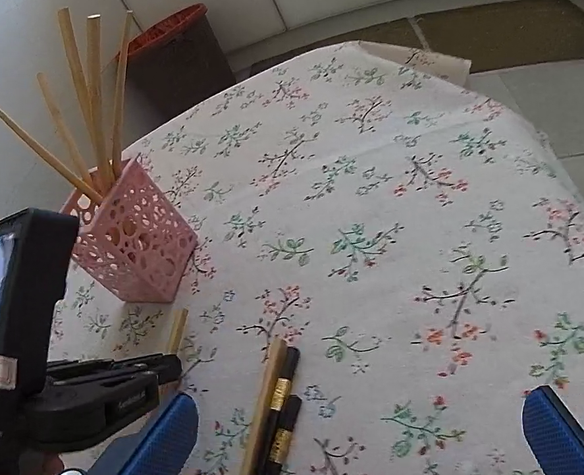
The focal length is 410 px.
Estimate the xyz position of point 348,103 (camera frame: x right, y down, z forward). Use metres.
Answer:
(0.053, -0.135, 0.390)

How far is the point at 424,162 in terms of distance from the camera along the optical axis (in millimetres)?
299

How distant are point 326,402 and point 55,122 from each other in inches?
12.58

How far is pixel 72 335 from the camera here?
362 mm

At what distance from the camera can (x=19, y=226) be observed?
15.1 cm

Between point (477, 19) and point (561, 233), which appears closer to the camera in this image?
point (561, 233)

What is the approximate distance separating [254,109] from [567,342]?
38.3 cm

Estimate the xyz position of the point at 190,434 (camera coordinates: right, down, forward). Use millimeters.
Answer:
(-31, 55, 104)

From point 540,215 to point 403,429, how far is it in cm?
16.2

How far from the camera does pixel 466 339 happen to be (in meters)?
0.204

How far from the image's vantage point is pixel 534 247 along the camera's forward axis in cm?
21.8

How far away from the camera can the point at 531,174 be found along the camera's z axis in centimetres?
24.9

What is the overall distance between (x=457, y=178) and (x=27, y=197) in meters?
0.739

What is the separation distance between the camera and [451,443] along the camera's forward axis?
174 mm

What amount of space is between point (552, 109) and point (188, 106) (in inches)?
33.11

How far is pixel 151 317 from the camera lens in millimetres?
324

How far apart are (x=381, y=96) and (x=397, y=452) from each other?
32.0 centimetres

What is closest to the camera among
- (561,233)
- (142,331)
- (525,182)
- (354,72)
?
(561,233)

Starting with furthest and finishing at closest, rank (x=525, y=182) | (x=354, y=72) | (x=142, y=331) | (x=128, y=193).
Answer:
(x=354, y=72), (x=142, y=331), (x=128, y=193), (x=525, y=182)

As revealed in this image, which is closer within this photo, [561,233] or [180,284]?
[561,233]

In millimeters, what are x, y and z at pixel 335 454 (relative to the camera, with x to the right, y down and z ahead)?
(20, 117, 196)

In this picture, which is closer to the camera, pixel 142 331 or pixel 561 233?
pixel 561 233

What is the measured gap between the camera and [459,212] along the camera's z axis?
25.8 cm
